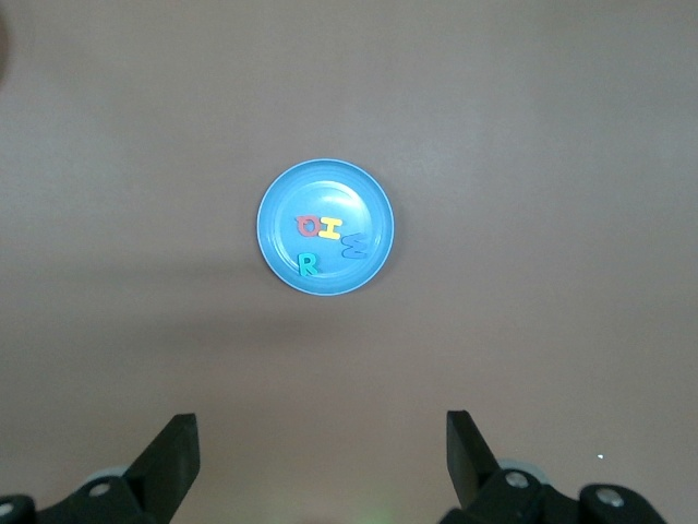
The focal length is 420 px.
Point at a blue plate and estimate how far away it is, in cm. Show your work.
Pixel: (325, 213)
Opposite edges: (257, 227), (393, 227)
Size in the image = 393 − 257 = 136 px
Physical size ≈ 19.7 cm
Depth = focal length × physical size ÷ size in the image = 420 × 19.7 ÷ 136 = 60.8 cm
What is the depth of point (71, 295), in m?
0.638
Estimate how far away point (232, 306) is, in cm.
64.7
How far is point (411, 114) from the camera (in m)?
0.616
